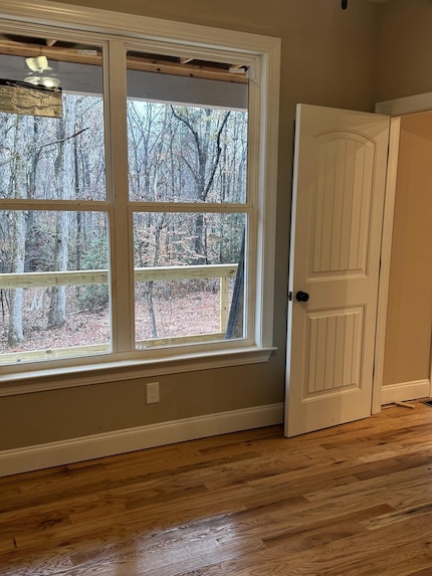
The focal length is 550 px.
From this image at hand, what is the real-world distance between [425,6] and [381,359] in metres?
2.21

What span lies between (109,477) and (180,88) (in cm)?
221

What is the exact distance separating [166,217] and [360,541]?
1.98 meters

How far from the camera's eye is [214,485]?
287cm

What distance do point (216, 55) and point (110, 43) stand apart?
63 centimetres

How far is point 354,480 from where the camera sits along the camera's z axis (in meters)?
2.91

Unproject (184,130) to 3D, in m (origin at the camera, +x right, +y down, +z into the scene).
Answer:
(-0.18, -0.91, 3.25)

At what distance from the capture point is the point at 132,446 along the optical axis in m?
3.24

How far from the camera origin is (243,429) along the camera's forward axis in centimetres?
356

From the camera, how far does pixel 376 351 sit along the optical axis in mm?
3760

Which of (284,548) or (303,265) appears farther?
(303,265)

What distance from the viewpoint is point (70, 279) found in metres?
3.05

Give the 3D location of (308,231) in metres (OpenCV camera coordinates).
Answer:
(0.56, -0.34, 3.35)

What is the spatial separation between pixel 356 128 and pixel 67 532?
9.06 feet

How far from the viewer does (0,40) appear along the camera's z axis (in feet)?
9.21

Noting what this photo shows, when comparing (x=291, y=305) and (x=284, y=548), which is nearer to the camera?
(x=284, y=548)

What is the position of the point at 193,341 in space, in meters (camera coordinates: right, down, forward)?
(-0.14, 0.33, 3.43)

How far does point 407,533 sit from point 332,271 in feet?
5.28

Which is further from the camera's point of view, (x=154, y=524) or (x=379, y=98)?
(x=379, y=98)

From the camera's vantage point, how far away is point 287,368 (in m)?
3.41

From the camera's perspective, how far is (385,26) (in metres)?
3.61
